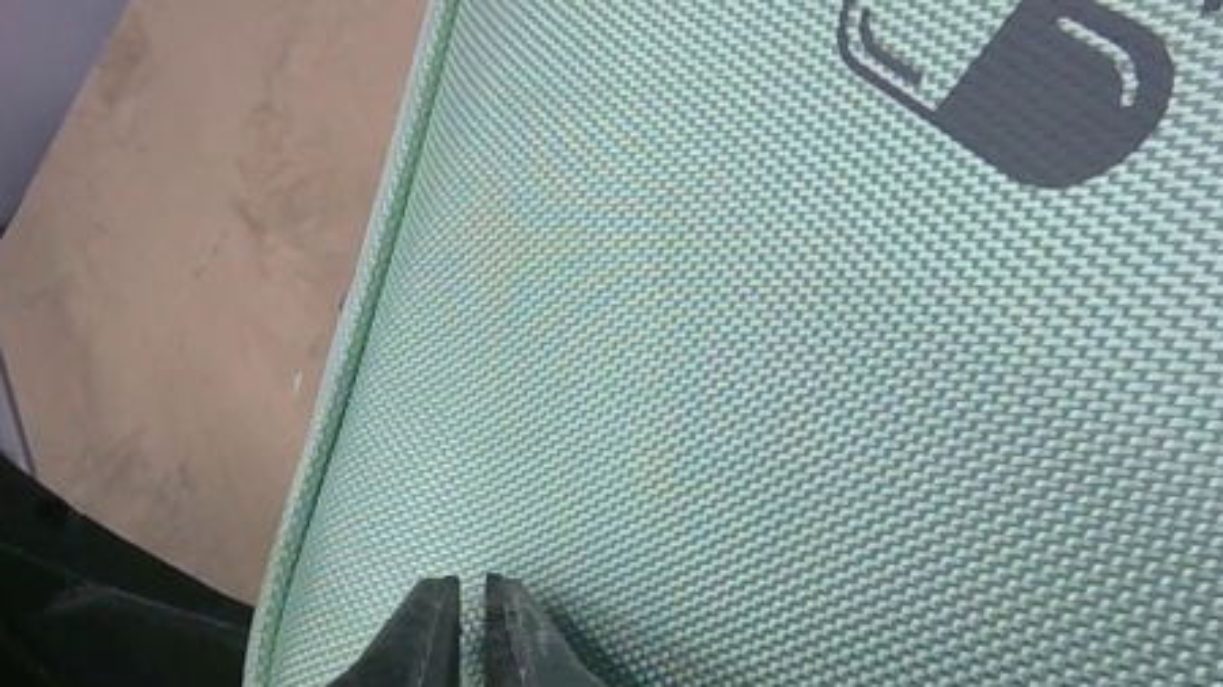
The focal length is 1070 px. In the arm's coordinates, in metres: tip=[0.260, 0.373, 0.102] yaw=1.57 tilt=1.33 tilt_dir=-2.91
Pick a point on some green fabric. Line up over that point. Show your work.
Green fabric: pixel (906, 462)
Going straight down, the gripper lands at: (468, 601)
Offset right in the image ≈ 0.063 m
Offset up in the image ≈ 0.005 m
Image right, in the arm's axes = (cos(yaw), sin(yaw)) = (cos(1.57), sin(1.57)) = (0.001, 1.000)
Image up, in the arm's axes = (-sin(yaw), cos(yaw)) = (-1.000, 0.001)
Move = offset right * image right + offset up * image up = 0.063 * (0.001, 1.000) + 0.005 * (-1.000, 0.001) = (-0.005, 0.063) m
New position = tip + move = (0.260, 0.373) + (-0.005, 0.063) = (0.255, 0.436) m
Distance to move = sqrt((-0.005)^2 + 0.063^2) = 0.063 m
Lined up already (within 0.02 m)? 0.063 >= 0.02, so no
